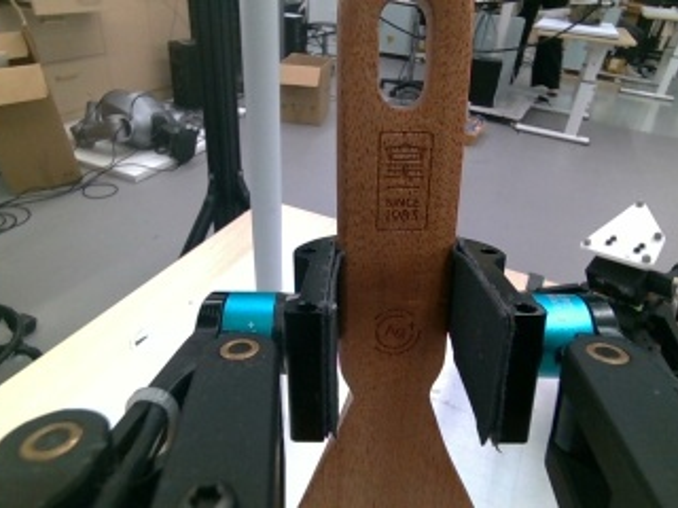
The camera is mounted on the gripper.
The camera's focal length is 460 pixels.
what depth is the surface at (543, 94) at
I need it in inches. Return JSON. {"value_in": 151.5}
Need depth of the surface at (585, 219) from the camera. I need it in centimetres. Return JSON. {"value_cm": 209.7}
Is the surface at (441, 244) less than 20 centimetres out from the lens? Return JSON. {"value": true}
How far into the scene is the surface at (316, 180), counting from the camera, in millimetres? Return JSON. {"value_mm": 2214}
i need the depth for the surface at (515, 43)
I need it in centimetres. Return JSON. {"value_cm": 341.6}
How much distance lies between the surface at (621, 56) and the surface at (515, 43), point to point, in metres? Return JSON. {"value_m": 2.143}
